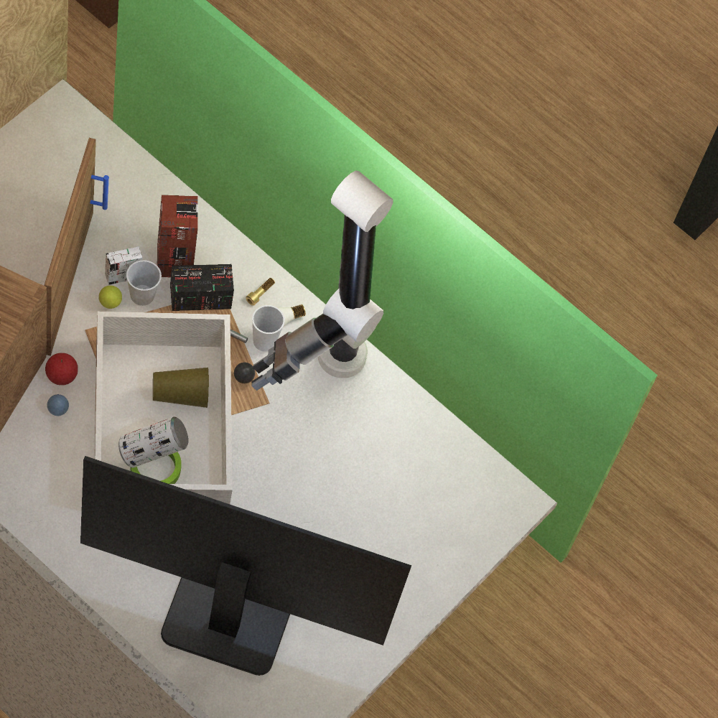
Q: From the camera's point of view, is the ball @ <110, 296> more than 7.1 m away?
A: no
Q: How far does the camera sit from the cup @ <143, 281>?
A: roughly 4.82 m
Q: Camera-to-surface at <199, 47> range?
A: roughly 4.93 m
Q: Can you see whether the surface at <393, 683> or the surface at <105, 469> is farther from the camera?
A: the surface at <393, 683>
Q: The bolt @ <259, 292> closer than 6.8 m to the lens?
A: yes
